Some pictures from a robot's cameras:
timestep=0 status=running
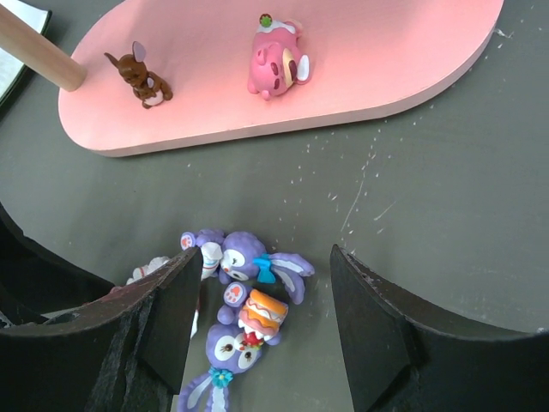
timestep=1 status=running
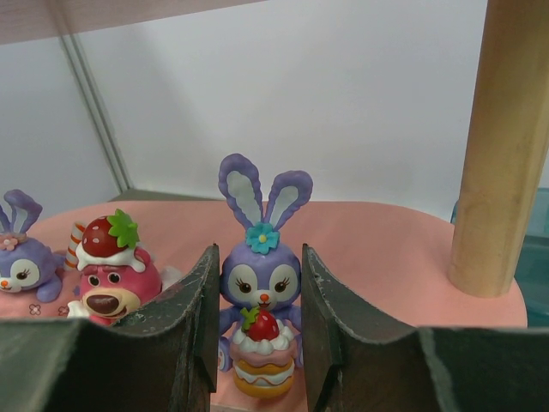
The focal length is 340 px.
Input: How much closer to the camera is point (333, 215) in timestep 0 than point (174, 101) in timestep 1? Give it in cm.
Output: 48.9 centimetres.
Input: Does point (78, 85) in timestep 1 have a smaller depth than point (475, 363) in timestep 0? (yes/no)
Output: No.
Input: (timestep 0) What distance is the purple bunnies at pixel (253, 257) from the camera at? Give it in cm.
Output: About 21.8 centimetres.
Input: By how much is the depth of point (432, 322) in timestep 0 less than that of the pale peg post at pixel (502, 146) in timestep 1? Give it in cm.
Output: 6.4 centimetres.
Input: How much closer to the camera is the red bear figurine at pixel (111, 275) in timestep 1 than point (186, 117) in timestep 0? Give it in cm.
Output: 12.7 centimetres.
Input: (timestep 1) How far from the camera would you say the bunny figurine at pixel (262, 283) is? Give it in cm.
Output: About 10.1 centimetres.
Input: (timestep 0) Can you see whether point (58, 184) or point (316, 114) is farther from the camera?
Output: Point (58, 184).
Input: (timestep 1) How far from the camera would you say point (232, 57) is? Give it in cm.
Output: About 62.1 centimetres.
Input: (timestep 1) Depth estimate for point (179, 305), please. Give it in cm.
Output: About 8.2 centimetres.
